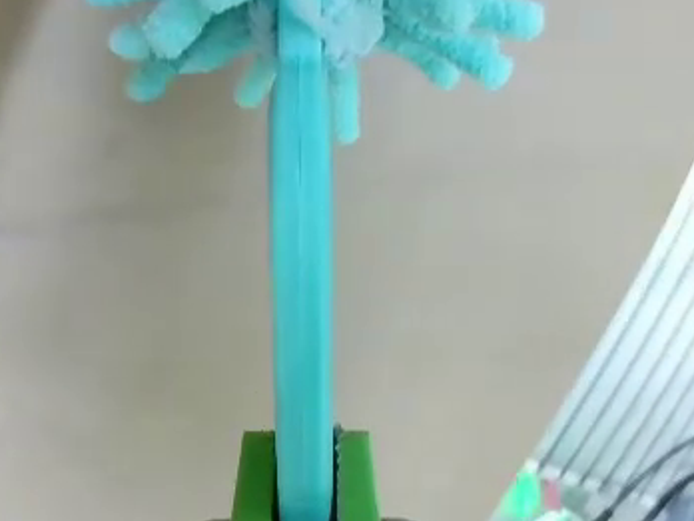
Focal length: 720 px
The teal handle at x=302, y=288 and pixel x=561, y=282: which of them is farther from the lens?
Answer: Pixel x=561, y=282.
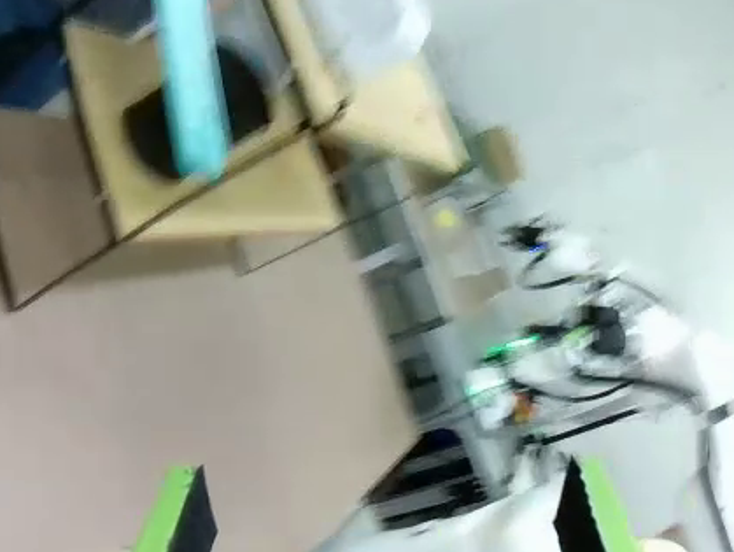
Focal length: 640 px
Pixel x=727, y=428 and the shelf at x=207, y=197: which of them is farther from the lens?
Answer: Pixel x=727, y=428.
